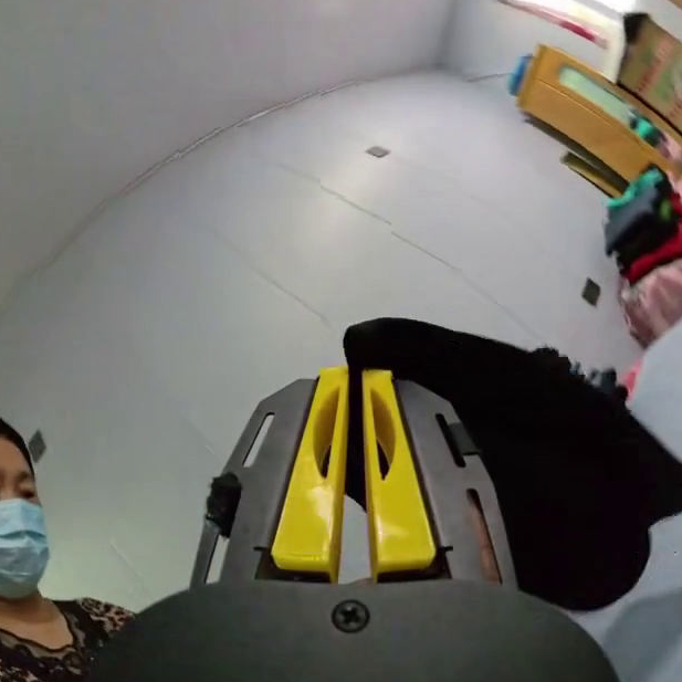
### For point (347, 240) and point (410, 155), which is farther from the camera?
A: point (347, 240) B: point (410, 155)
B

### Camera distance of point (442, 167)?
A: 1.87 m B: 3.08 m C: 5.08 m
A

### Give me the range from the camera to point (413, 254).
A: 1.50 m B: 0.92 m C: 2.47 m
A

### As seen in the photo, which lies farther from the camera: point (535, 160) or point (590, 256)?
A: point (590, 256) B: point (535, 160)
B

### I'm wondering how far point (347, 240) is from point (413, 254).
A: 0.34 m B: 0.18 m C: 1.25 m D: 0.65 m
A

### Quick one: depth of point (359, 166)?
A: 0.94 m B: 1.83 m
B

